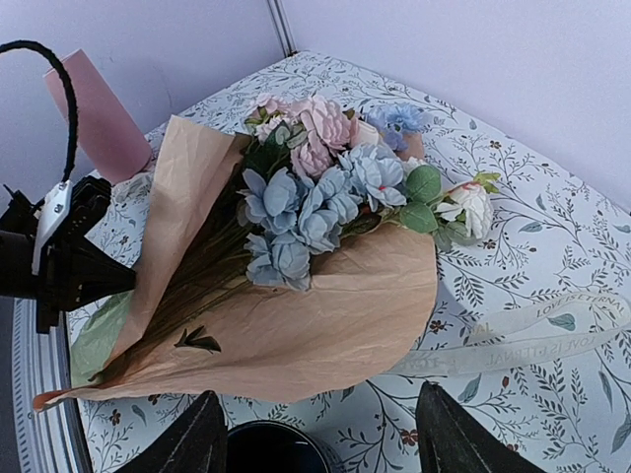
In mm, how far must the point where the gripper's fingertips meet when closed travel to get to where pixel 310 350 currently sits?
204

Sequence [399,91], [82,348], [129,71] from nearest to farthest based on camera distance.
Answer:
[82,348] → [399,91] → [129,71]

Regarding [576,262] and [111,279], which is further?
[576,262]

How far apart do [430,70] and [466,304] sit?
415mm

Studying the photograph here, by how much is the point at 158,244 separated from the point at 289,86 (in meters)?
0.532

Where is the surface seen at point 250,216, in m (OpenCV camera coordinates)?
(-0.066, -0.018, 0.330)

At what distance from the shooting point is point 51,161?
660mm

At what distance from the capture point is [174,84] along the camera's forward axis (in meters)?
0.750

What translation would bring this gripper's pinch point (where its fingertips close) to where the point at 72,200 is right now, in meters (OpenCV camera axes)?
(-0.175, -0.077, 0.101)

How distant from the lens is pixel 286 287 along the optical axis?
357mm

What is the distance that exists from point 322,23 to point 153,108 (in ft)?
1.556

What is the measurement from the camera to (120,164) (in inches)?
22.12

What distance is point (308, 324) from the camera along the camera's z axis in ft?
1.051

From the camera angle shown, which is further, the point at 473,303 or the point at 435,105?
the point at 435,105

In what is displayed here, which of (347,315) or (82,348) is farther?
(82,348)

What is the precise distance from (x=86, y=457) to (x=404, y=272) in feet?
1.401

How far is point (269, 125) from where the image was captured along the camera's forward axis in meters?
0.404

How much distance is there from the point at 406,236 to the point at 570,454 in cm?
28.2

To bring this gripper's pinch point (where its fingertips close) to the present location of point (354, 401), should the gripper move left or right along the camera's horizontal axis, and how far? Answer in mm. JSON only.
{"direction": "right", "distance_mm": 31}

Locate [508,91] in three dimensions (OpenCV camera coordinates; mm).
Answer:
(277, -208, 403)

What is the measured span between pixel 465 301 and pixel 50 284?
1.206ft

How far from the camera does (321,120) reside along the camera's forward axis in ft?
1.055

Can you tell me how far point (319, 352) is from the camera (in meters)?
0.282

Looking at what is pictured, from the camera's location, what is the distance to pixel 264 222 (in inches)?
12.83

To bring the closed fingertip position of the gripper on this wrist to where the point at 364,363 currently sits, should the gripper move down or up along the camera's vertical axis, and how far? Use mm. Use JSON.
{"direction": "down", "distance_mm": 50}

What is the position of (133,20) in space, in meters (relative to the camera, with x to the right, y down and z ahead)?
(-0.431, -0.503, 0.595)

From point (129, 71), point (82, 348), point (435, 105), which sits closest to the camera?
point (82, 348)
